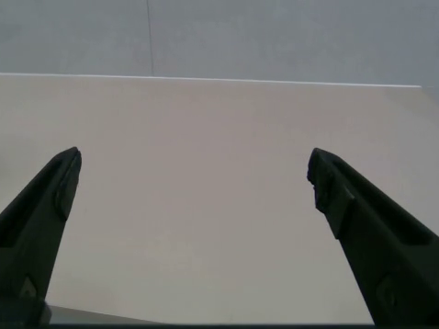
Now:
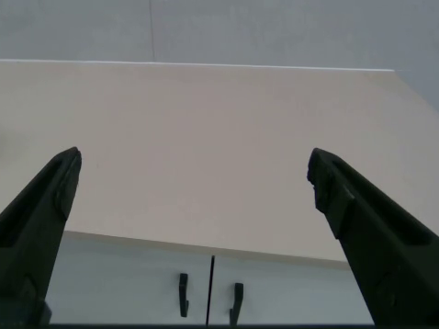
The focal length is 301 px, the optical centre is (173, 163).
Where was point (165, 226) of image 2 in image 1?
[163, 297]
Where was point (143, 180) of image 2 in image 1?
[137, 231]
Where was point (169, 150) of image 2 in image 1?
[168, 189]
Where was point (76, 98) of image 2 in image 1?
[65, 121]
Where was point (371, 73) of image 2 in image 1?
[393, 90]
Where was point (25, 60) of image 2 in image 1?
[13, 72]
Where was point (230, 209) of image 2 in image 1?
[241, 272]
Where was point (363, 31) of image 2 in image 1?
[386, 44]
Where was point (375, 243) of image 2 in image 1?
on the gripper
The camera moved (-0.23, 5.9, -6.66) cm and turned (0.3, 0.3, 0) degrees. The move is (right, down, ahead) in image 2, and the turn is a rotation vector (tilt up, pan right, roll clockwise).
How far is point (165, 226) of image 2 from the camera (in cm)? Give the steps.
Same point in image 1: (163, 297)
Lens distortion: small
With the camera's turn undone = (163, 297) rotated by (-0.3, -0.3, 0) degrees = (161, 299)
Shift in y = 299 - 226 = 73 px
Pixels from centre = 299 - 163 = 136 px
Depth = (focal length · move down - pixels from centre · move ahead) / shift = (301 · 5.9 - 136 · (-6.66)) / 73 = (1775.9 - (-905.76)) / 73 = 2681.66 / 73 = 36.7 cm
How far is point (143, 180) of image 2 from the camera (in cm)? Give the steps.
Same point in image 1: (137, 231)
Lens distortion: small
With the camera's turn undone = (137, 231) rotated by (-0.3, -0.3, 0) degrees = (135, 233)
Shift in y = 233 - 180 = 53 px
Pixels from centre = 233 - 163 = 70 px
Depth = (focal length · move down - pixels from centre · move ahead) / shift = (301 · 5.9 - 70 · (-6.66)) / 53 = (1775.9 - (-466.2)) / 53 = 2242.1 / 53 = 42.3 cm
